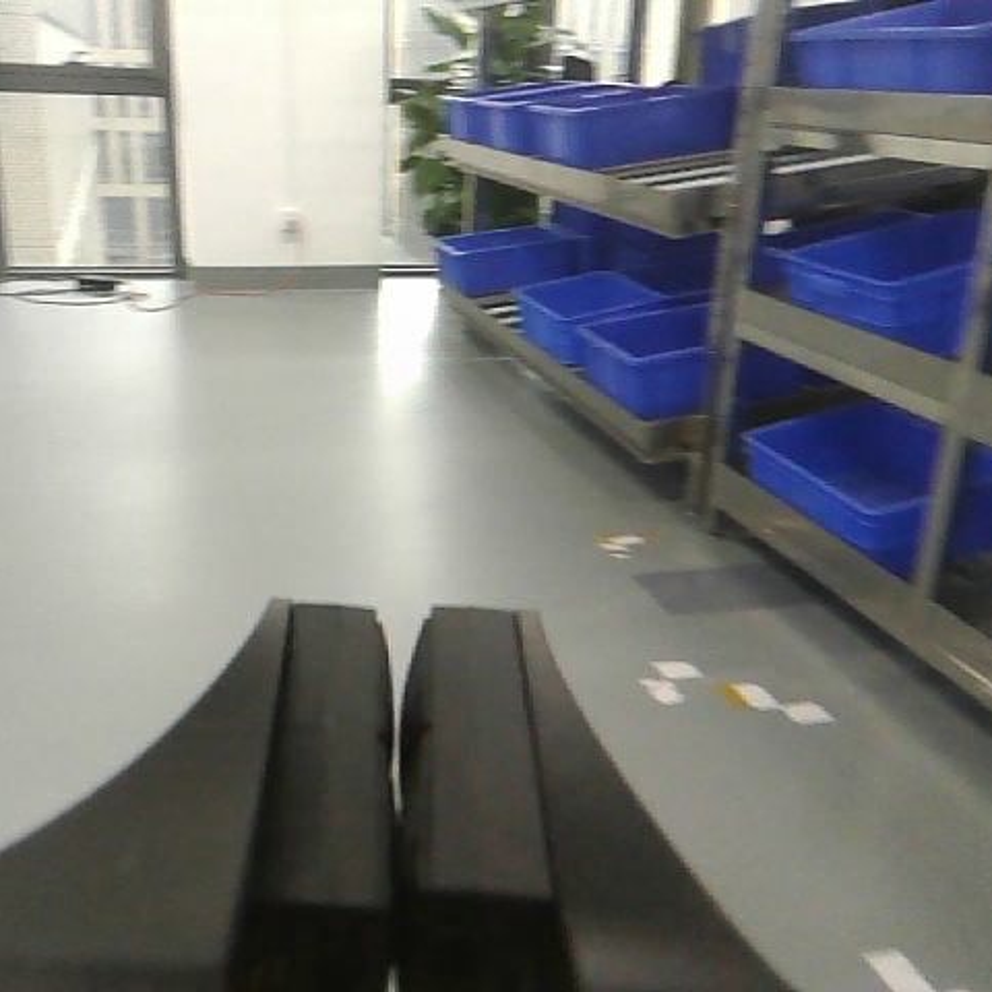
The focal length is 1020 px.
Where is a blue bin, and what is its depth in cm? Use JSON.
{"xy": [668, 122], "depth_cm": 261.3}
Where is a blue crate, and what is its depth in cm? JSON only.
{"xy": [484, 263], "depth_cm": 345.4}
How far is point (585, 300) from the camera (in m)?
3.061
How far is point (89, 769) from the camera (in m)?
1.493
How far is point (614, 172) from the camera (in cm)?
254.9
